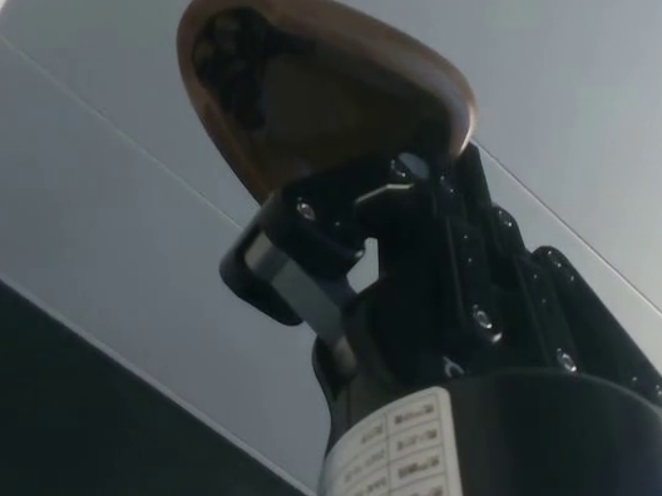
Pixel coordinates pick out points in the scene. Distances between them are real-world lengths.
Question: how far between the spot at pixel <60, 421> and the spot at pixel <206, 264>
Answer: About 0.37 m

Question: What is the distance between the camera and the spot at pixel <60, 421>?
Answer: About 1.34 m

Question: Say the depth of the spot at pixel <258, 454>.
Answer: About 1.55 m

